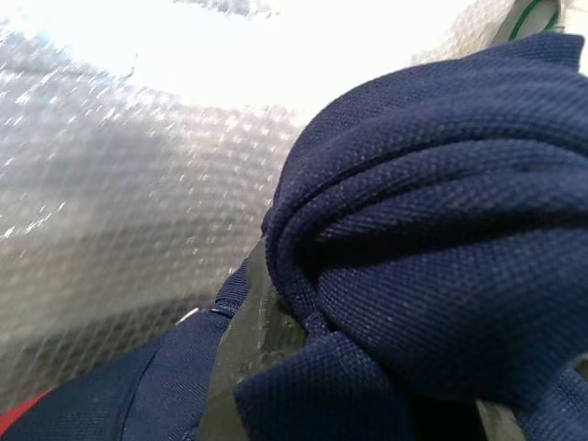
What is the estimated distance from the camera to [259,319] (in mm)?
65

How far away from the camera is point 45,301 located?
20.7 centimetres

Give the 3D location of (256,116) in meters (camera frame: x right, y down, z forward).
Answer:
(-0.023, -0.059, 0.210)

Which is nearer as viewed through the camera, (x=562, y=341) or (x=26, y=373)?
(x=562, y=341)

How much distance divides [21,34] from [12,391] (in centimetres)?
20.4

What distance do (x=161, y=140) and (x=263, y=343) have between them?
0.15 metres

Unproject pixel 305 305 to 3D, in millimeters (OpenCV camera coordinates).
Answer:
(1, 14, 62)

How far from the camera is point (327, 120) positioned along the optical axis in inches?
2.65

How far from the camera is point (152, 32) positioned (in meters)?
0.17

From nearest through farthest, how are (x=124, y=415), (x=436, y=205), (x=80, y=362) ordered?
(x=436, y=205), (x=124, y=415), (x=80, y=362)

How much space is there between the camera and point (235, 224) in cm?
22.1

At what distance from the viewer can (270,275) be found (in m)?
0.07

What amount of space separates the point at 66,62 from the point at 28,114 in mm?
26

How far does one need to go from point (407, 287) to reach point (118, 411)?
0.10m

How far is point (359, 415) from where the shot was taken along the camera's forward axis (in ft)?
0.18

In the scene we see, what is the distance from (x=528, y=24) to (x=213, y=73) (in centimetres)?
49.4

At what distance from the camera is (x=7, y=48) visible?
140 millimetres

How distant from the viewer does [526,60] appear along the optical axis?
0.07m

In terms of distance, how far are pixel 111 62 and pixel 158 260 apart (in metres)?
0.12

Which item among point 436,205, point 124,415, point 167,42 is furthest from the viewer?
point 167,42

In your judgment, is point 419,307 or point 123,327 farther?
point 123,327

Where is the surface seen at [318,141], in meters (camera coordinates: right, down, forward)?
(0.004, -0.014, 0.065)

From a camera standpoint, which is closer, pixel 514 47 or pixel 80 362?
pixel 514 47
